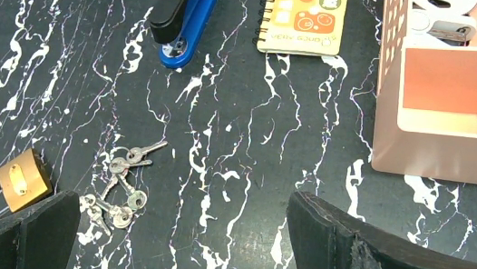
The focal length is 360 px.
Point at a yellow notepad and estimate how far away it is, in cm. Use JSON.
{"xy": [305, 7], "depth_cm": 36.2}
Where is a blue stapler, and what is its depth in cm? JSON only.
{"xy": [181, 10], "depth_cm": 34.8}
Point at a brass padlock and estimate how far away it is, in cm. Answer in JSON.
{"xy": [23, 181], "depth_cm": 36.6}
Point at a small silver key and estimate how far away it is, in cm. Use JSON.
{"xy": [135, 154], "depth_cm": 36.0}
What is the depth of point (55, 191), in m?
0.37
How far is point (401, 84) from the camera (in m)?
0.23
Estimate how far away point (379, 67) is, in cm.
33.1
